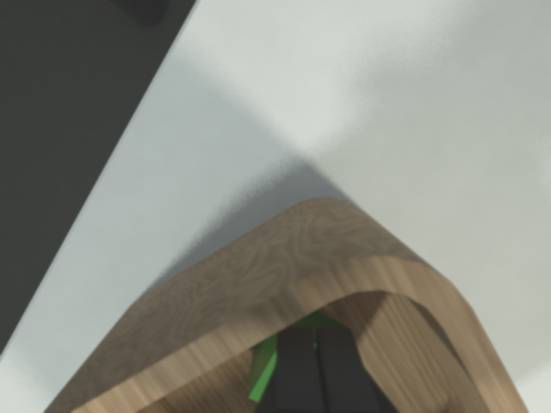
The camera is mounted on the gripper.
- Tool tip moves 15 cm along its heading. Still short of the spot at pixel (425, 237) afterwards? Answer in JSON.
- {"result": false}
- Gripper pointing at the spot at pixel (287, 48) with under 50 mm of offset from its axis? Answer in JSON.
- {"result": false}
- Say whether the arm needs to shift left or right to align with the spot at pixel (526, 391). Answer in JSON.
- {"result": "right"}
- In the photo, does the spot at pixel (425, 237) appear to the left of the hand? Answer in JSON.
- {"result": false}
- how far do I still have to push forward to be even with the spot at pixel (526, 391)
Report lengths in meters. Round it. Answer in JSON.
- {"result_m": 0.07}
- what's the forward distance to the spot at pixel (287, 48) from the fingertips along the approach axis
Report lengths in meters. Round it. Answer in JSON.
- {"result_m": 0.07}
